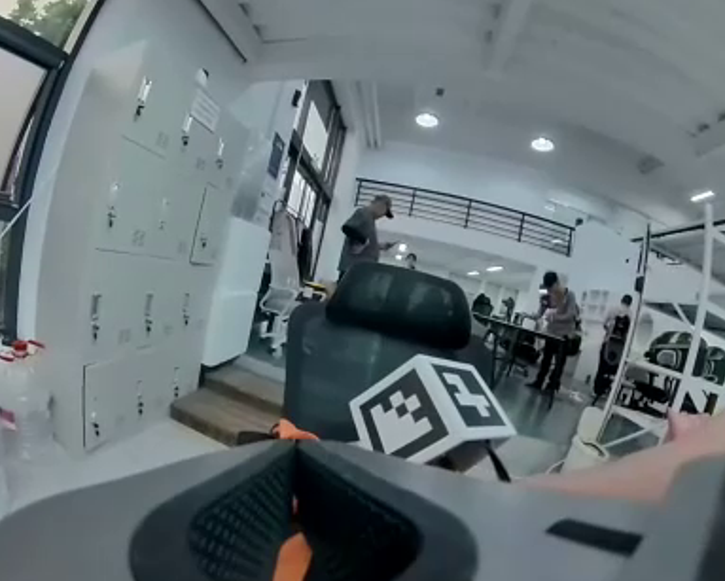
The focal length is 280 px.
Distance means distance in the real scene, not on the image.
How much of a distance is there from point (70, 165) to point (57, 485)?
1363mm

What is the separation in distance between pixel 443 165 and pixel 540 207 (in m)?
1.94

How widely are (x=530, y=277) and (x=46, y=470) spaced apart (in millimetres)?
6640

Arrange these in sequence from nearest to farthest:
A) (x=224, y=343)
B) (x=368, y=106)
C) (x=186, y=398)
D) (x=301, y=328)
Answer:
(x=301, y=328), (x=186, y=398), (x=224, y=343), (x=368, y=106)

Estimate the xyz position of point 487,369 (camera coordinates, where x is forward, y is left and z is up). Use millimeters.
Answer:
(705, -319, -194)

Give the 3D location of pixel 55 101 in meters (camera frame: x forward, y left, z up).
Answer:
(0.764, 1.454, 1.017)

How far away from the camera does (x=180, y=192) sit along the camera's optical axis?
1.14 m

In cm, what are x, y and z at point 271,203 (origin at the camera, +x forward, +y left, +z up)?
(297.6, 97.1, 97.9)

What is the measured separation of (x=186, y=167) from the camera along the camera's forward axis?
3.722 ft

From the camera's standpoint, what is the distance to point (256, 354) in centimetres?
214.9

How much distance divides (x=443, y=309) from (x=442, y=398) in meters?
0.56

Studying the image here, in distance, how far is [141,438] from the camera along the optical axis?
1083 mm

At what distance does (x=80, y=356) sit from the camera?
73.7 cm

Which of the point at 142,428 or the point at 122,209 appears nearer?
the point at 122,209

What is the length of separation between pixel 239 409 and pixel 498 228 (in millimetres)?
5206

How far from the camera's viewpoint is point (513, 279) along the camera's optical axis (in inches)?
213.80

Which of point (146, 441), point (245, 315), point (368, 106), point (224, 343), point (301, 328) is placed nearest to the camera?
point (301, 328)

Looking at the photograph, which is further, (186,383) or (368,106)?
(368,106)

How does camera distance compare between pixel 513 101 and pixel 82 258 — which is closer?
pixel 82 258

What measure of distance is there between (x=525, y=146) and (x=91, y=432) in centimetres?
660.2

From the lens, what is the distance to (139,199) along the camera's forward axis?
91.1 cm

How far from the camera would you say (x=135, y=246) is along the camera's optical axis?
3.085 feet

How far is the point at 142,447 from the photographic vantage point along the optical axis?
1.03 meters
